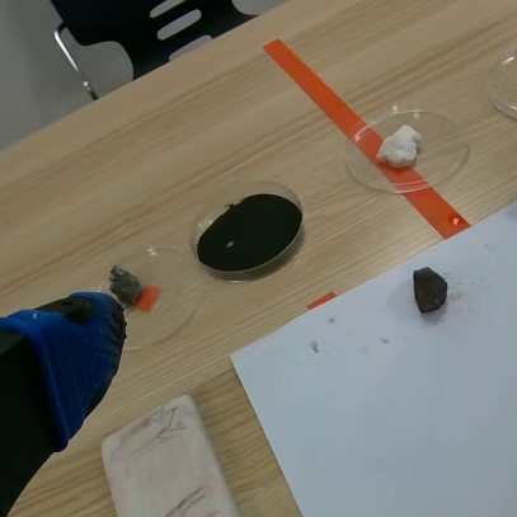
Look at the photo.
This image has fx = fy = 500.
> Let's figure out how wide the dark stone at column 429, row 291 is. Give it in cm.
2.0 centimeters
> What's the 3D distance the dark stone at column 429, row 291 to the pale slab at column 175, row 502? Give it in cm.
18.9 centimeters
> camera to the pale slab at column 175, row 502 distance pls
Give it in cm.
27.1 centimeters
